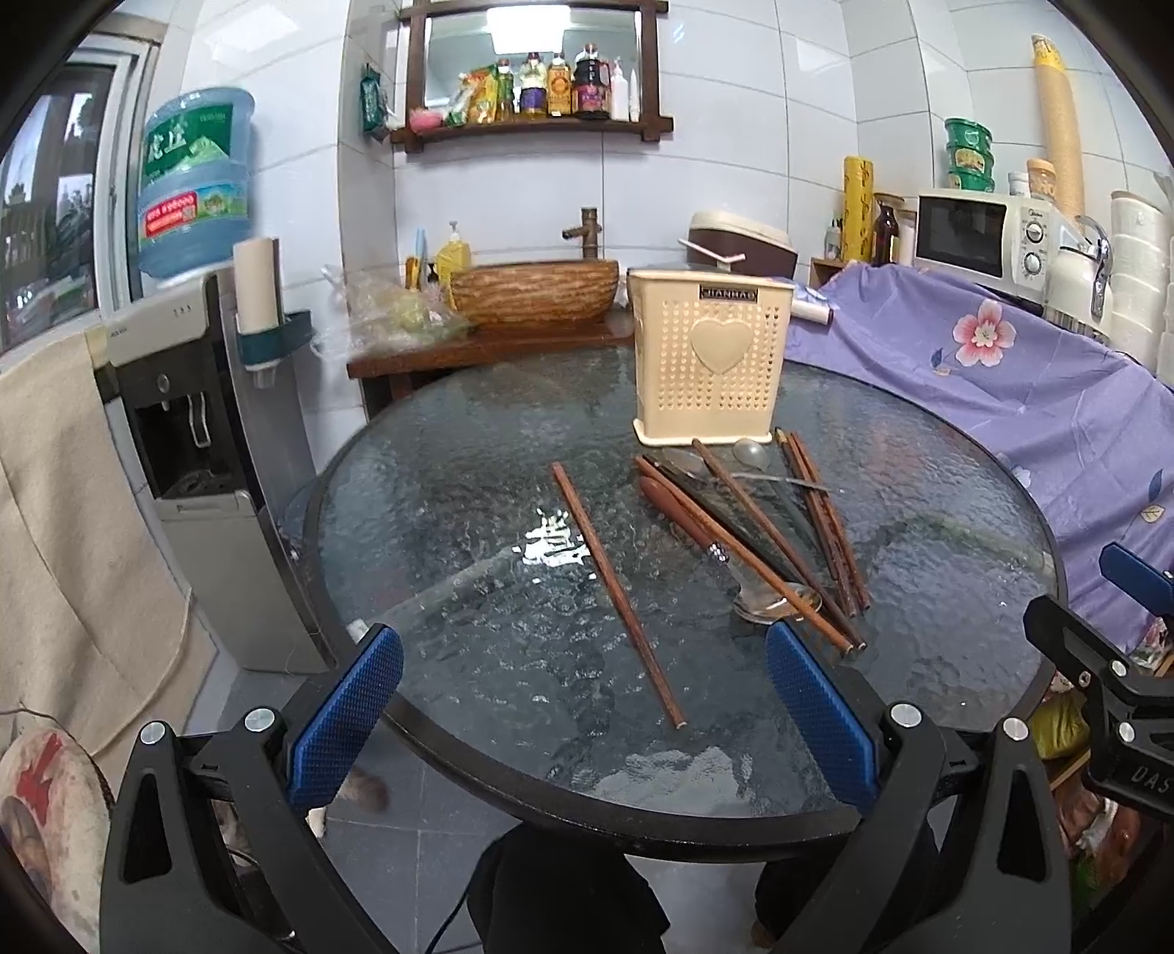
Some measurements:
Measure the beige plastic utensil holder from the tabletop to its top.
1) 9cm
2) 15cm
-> 2) 15cm
